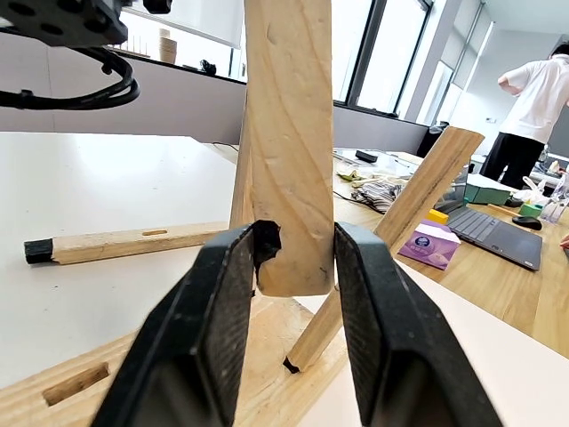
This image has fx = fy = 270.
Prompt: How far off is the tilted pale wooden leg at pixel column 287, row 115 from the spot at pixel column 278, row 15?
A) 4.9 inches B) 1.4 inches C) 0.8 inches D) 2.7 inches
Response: B

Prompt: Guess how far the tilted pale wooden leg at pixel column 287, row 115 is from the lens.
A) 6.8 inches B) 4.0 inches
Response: B

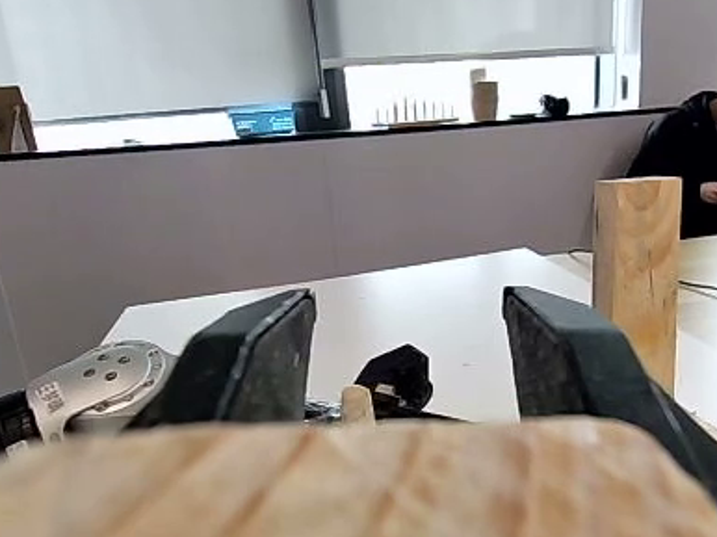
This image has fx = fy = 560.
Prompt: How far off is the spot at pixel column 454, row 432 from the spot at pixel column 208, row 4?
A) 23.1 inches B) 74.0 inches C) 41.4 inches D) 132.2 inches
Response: B

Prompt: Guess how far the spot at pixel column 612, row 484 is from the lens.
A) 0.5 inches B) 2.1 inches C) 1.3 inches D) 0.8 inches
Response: B

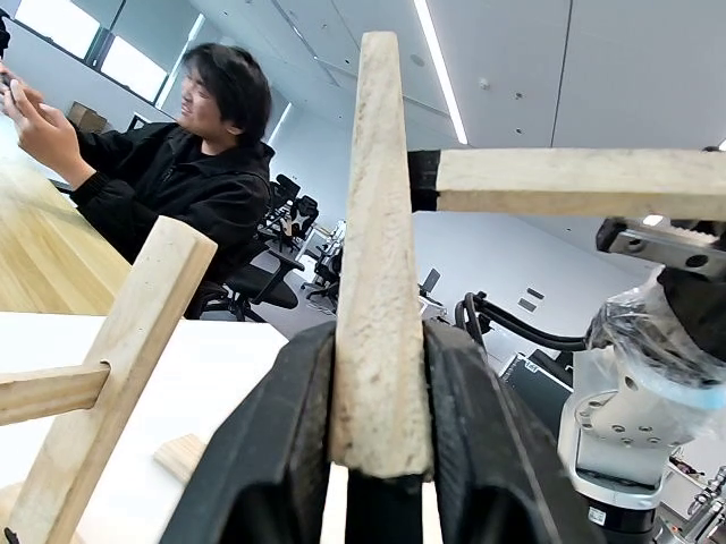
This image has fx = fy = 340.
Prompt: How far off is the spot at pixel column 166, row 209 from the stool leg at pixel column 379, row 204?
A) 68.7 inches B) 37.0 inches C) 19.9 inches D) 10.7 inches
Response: B

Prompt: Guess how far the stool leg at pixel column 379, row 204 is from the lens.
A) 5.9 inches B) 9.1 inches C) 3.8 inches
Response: C

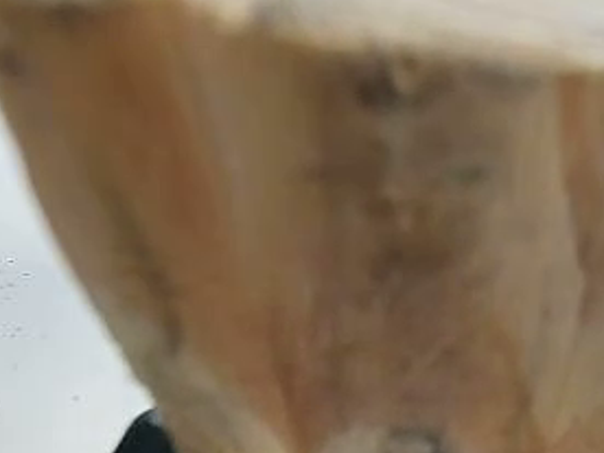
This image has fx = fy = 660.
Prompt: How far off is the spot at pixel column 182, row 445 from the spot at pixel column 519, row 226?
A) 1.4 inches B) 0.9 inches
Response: A

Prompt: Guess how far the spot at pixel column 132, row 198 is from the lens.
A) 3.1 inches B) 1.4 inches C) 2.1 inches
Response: C

